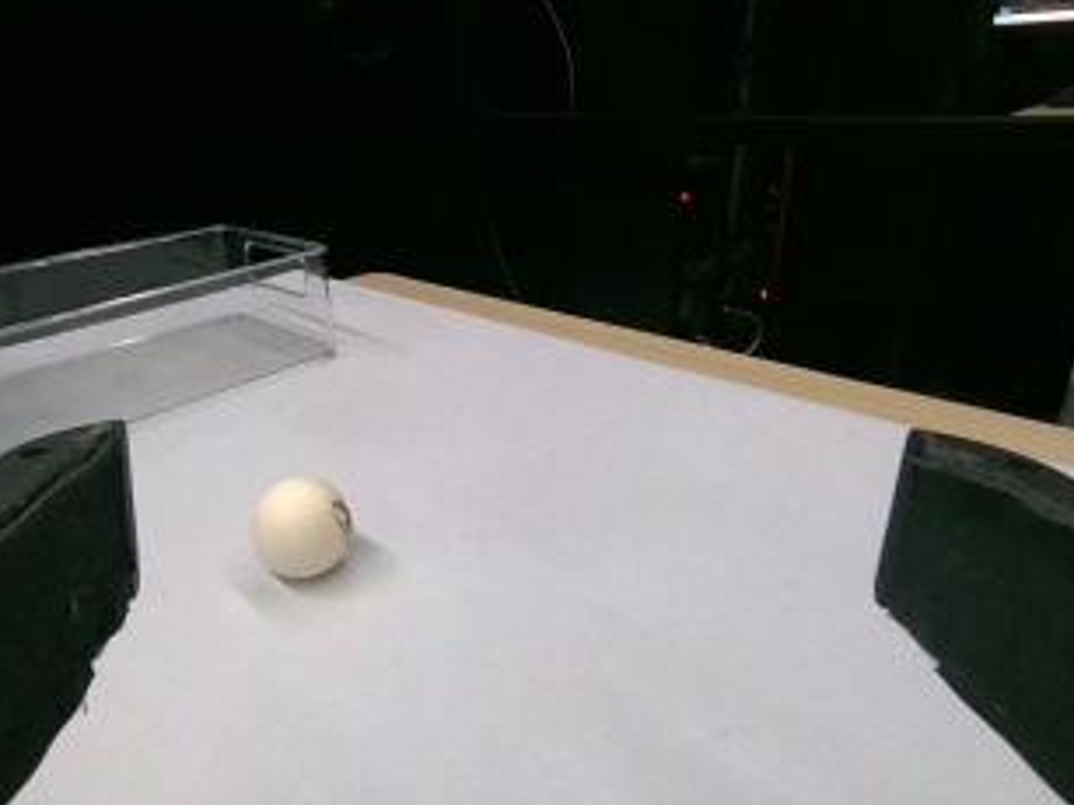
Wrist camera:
Query: For a 2 centimetres opening, is the ball narrow enough? Answer in JSON.
Result: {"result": false}
Query: Could you estimate how far the ball is from the camera? Report lengths in cm. Answer in JSON.
Result: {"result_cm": 28.7}
Query: How far apart, point to point, are the bin @ column 99, row 330 and the ball @ column 302, row 526? Report lengths in cm. Answer in JSON.
Result: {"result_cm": 20.9}
